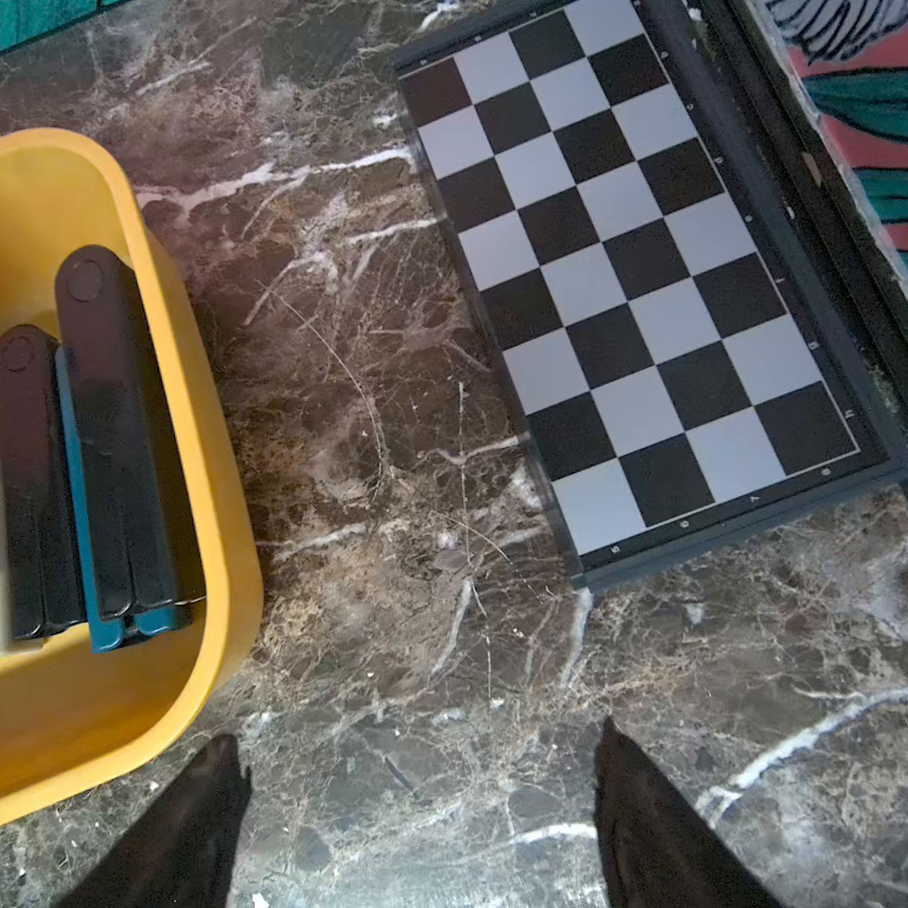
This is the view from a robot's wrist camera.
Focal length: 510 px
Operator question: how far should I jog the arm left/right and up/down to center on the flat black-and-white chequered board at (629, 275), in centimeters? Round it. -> You'd go 9 centimetres right and 6 centimetres up.
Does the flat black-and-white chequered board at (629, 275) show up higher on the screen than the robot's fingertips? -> Yes.
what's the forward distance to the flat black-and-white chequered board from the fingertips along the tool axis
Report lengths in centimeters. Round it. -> That'd be 16 centimetres.
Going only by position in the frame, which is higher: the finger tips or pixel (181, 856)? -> The finger tips are higher in the frame.
